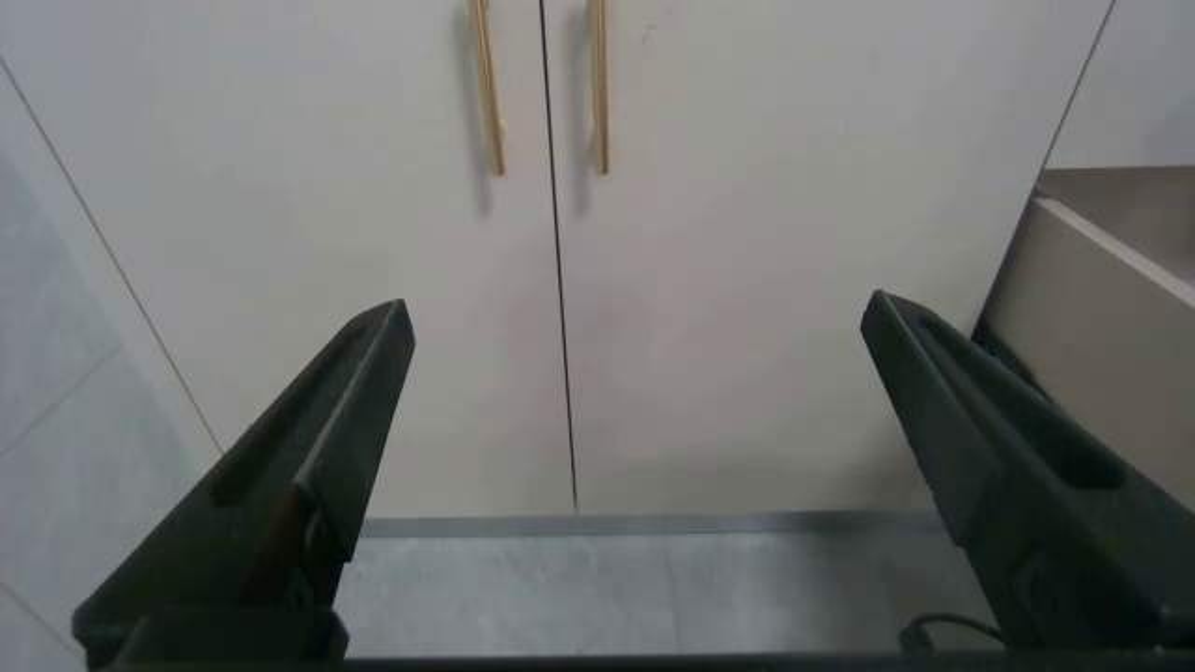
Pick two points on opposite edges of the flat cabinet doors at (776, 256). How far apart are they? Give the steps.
True span ≈ 39.1 cm
Endpoints: (562, 256), (1001, 256)
Span in pixels = 1001 - 562 = 439 px
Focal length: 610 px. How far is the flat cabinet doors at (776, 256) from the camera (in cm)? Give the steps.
Distance = focal length · true span / span in pixels = 610 · 39.1 / 439 = 54.3 cm
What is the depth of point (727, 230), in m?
0.519
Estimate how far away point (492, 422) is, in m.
0.642
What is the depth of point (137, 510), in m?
0.584
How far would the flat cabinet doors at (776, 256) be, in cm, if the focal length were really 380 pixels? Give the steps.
Distance = focal length · true span / span in pixels = 380 · 39.1 / 439 = 33.8 cm
